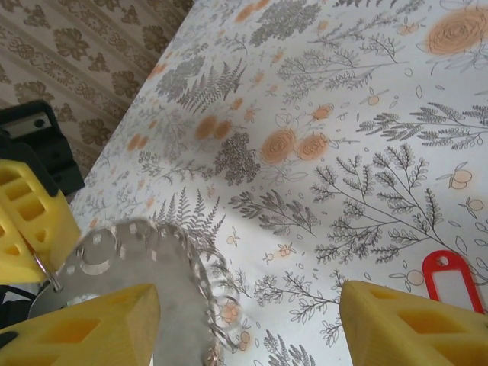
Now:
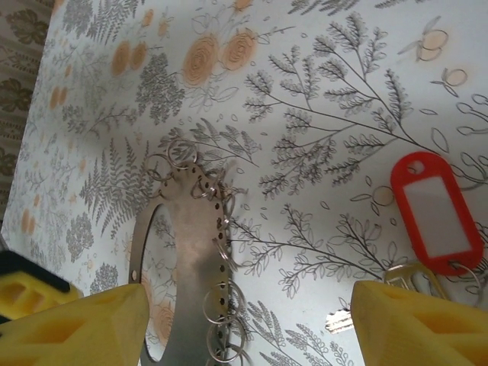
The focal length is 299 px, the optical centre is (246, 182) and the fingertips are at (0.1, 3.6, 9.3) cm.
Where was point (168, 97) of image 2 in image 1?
[245, 167]
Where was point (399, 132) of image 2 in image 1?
[431, 233]
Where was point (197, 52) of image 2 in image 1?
[276, 140]
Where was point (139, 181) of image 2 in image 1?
[204, 227]
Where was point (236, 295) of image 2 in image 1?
[280, 337]
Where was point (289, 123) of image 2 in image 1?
[346, 209]
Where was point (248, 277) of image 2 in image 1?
[294, 323]
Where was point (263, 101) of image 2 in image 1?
[327, 188]
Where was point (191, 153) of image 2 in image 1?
[258, 215]
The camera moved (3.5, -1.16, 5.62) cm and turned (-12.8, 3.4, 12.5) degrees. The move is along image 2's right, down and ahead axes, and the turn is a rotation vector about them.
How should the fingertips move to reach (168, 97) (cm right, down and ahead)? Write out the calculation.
In image 1: (245, 167)
Lens distortion: small
Corrected for the turn = (245, 167) rotated by (12.8, -3.4, -12.5) degrees = (216, 101)
Disparity in x = 216 - 168 = 48 px
Pixels from centre = 216 - 246 = -30 px
Depth = (focal length * move right - pixels from centre * move ahead) / disparity = (299 * 3.5 - (-30) * 5.62) / 48 = (1046.5 - (-168.6)) / 48 = 1215.1 / 48 = 25.3 cm
Right of the camera = (x - centre x) * depth / focal length = (168 - 246) * 25.3 / 299 = -6.6 cm
Down from the camera = (y - centre y) * depth / focal length = (97 - 182) * 25.3 / 299 = -7.2 cm
Offset = (right, down, depth) - fingertips = (-6.6, -7.2, 25.3) - (0.1, 3.6, 9.3) = (-6.7, -10.8, 16.0) cm
If I closed now, would that point be between the fingertips? no
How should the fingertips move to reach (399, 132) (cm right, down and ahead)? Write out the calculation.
In image 1: (431, 233)
Lens distortion: small
Corrected for the turn = (431, 233) rotated by (12.8, -3.4, -12.5) degrees = (407, 128)
Disparity in x = 407 - 399 = 8 px, too small to triangulate
Depth by eye ≈ 12.9 cm
Right of the camera = (x - centre x) * depth / focal length = (399 - 246) * 12.9 / 299 = 6.6 cm
Down from the camera = (y - centre y) * depth / focal length = (132 - 182) * 12.9 / 299 = -2.2 cm
Offset = (right, down, depth) - fingertips = (6.6, -2.2, 12.9) - (0.1, 3.6, 9.3) = (6.5, -5.8, 3.6) cm
If I closed now, would that point be between the fingertips? no
